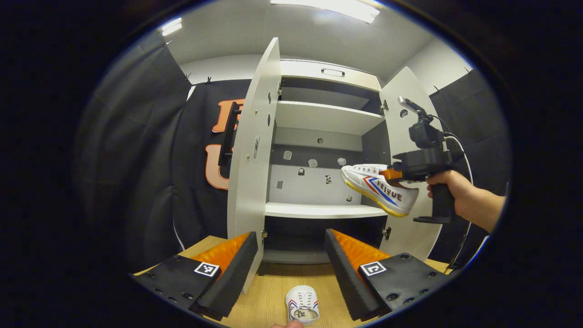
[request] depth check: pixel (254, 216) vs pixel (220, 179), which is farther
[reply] Pixel (220, 179).
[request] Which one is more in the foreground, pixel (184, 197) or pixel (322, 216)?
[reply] Pixel (322, 216).
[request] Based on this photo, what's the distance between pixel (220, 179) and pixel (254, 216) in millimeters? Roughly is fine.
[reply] About 514 millimeters.
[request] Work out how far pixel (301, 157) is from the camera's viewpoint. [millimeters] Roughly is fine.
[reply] About 626 millimeters.
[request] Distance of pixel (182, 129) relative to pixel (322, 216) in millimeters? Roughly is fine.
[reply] About 929 millimeters.
